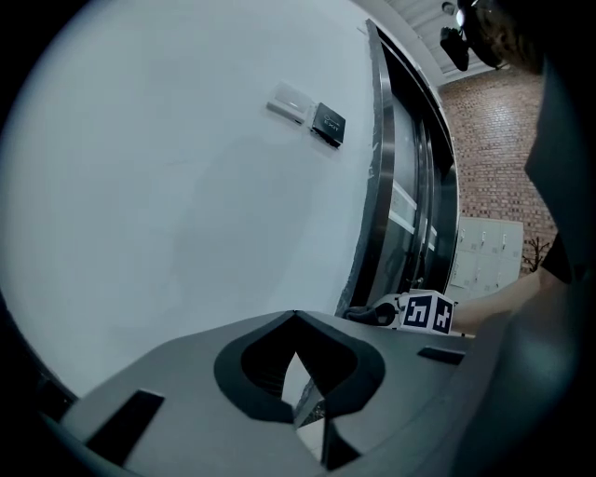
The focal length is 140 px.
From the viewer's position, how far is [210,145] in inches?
7.15

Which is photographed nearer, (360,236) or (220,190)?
(220,190)

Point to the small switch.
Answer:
[291,102]

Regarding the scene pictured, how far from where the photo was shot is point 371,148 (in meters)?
0.34

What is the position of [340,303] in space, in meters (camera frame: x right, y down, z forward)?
(0.106, 0.173, 0.327)

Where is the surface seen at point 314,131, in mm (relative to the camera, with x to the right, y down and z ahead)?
(34, -218, 259)

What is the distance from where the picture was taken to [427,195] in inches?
33.99

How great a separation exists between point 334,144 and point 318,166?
7.5cm

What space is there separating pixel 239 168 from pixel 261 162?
3.8cm

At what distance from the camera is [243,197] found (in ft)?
0.71

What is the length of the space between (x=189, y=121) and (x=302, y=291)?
37.7 cm

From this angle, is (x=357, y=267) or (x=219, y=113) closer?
(x=219, y=113)

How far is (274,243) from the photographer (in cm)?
24.6

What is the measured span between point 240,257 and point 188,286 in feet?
0.33

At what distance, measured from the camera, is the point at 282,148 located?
23.4 centimetres

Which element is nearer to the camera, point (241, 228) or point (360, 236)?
point (241, 228)

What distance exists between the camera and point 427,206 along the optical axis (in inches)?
36.04

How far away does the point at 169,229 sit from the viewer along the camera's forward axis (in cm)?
17.0
